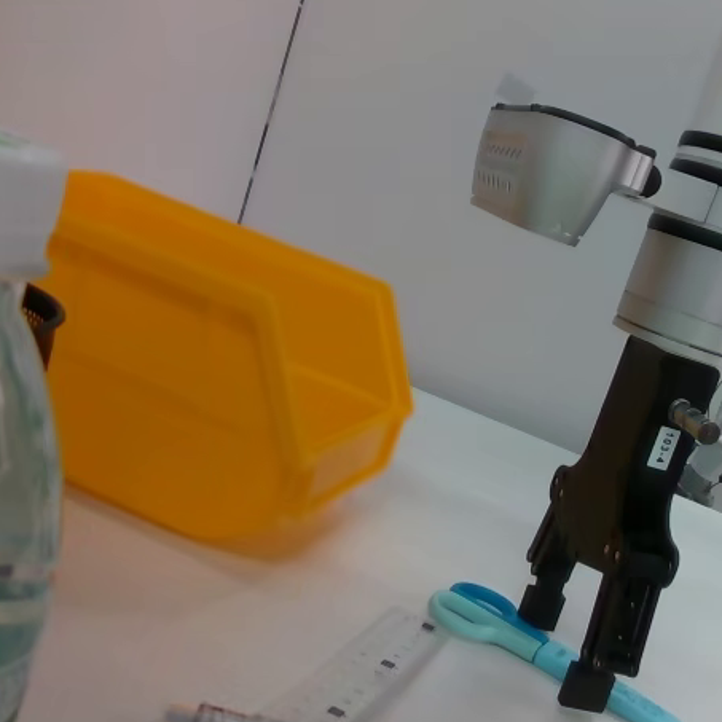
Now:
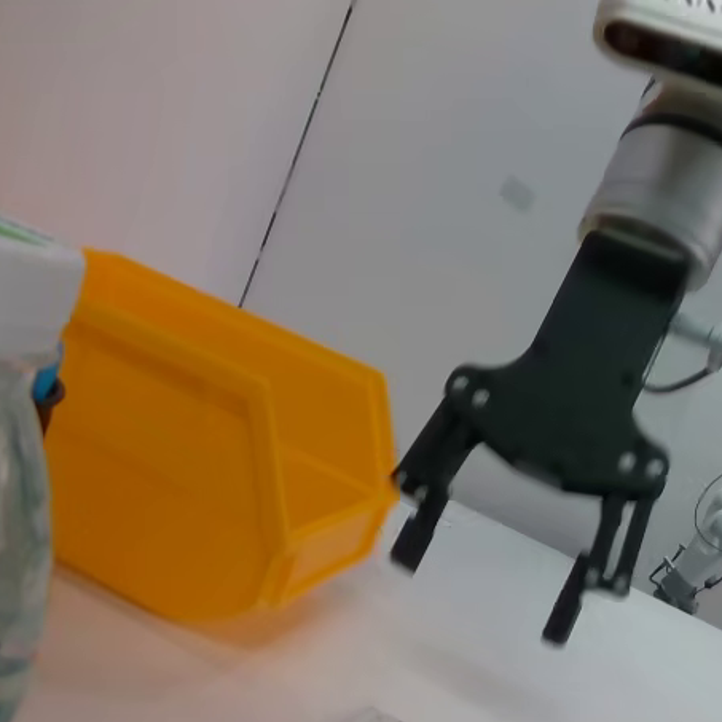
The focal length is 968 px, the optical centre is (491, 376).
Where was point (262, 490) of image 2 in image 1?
[274, 405]
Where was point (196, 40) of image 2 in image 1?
out of view
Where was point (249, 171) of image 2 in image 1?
[237, 82]
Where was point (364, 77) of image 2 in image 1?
out of view
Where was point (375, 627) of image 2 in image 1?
[397, 535]
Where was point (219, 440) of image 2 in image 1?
[226, 358]
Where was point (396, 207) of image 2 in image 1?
[390, 112]
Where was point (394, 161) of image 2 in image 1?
[385, 63]
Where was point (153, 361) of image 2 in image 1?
[153, 280]
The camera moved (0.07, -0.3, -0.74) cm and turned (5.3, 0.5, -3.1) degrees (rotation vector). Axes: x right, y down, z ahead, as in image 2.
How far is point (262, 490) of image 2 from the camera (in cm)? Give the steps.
Match in image 1: (274, 405)
Lens distortion: small
Corrected for the turn = (274, 405) rotated by (-5.3, -0.5, 3.1) degrees = (260, 483)
Parallax in y = 483 - 490 = -7 px, too small to triangulate
Estimated depth ≈ 40.4 cm
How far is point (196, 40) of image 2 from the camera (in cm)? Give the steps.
Match in image 1: out of view, so can't triangulate
Estimated depth ≈ 65.5 cm
